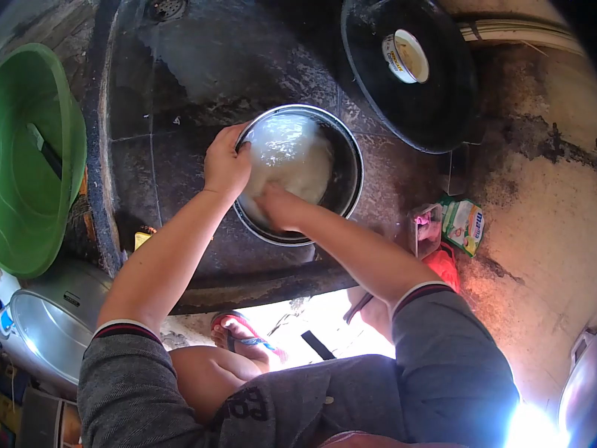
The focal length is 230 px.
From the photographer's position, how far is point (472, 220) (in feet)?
1.860

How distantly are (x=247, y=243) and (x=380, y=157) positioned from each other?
1.302 feet

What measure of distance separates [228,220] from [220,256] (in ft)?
0.294

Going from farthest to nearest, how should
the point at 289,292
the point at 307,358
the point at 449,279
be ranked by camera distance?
the point at 449,279 → the point at 307,358 → the point at 289,292

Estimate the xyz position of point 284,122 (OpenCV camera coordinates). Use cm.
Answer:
(-2.3, -17.9, 37.9)

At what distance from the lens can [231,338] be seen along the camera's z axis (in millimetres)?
461

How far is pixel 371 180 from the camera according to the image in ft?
1.855

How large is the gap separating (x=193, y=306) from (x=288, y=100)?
50.8 cm

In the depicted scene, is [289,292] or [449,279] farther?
[449,279]

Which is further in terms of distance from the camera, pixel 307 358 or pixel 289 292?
pixel 307 358

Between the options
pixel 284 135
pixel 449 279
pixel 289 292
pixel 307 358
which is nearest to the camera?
pixel 284 135

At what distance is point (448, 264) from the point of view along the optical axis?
0.637m

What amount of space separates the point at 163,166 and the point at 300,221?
29.8 cm

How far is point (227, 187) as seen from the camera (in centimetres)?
29.0

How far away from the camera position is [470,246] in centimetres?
56.2

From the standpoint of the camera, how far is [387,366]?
0.661 ft

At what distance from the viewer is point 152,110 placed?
1.138 ft

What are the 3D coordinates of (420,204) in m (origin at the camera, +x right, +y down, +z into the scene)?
(0.389, -0.062, 0.657)

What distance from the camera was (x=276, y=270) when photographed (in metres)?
0.570

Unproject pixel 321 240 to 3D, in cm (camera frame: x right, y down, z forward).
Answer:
(3.5, 2.5, 34.9)

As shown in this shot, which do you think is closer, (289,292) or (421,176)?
(289,292)

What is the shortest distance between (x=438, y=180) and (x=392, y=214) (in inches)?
8.18

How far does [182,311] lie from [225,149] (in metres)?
0.387
